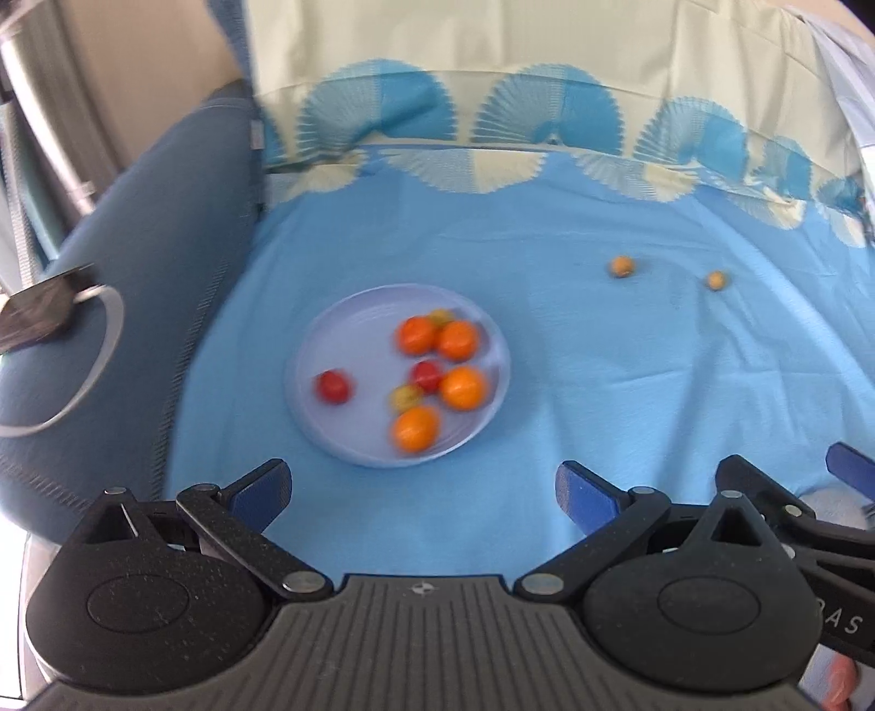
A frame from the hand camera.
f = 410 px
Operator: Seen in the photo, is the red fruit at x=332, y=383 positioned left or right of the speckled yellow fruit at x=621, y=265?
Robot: Left.
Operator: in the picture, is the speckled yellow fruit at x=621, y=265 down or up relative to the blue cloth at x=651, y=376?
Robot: Up.
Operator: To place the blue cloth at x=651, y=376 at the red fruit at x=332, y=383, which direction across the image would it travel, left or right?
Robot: Left.
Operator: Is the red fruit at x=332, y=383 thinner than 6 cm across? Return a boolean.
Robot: True
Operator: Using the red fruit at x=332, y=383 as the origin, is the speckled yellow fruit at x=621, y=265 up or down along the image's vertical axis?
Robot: Up.
